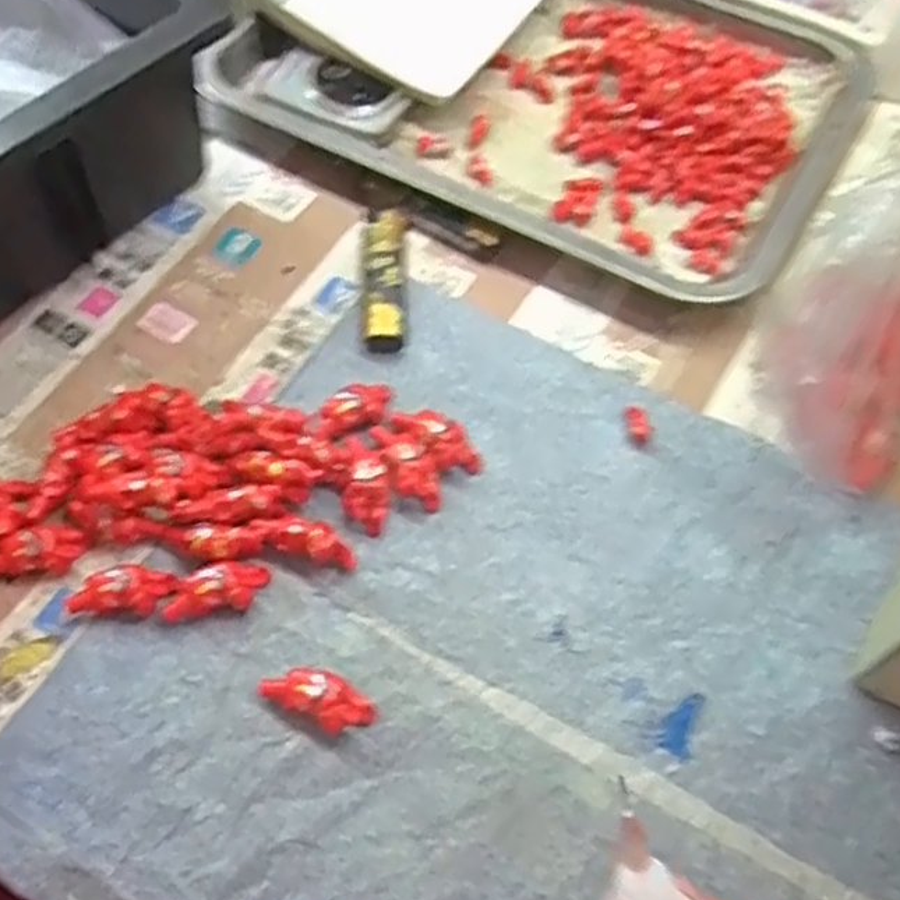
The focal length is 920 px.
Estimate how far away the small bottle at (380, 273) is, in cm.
42.7
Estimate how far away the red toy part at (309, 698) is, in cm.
33.7
